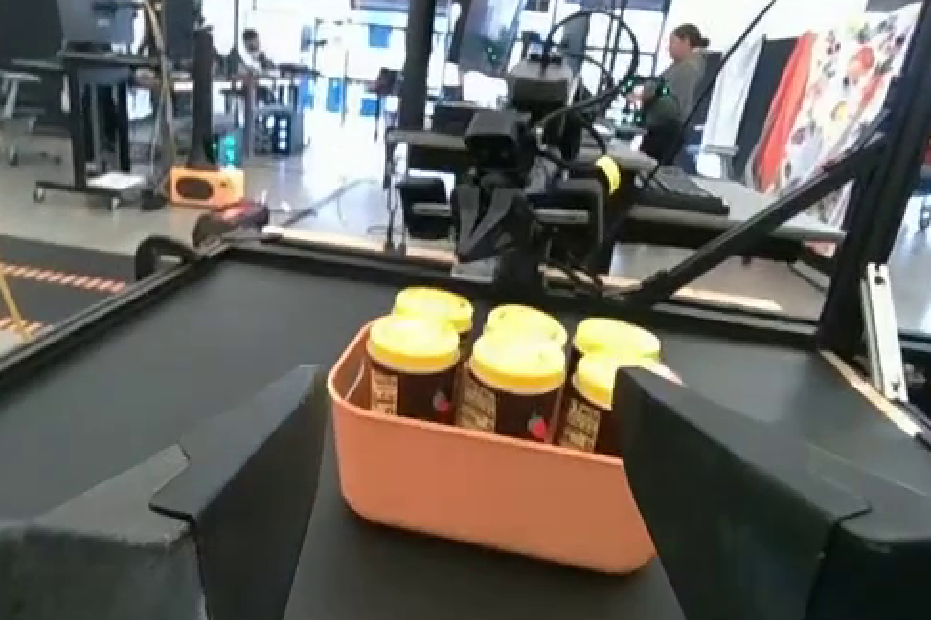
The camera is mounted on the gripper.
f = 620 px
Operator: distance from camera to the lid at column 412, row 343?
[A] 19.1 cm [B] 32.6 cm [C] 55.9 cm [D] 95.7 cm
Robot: [B] 32.6 cm
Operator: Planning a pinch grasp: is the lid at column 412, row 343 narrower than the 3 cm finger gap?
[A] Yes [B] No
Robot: [B] No
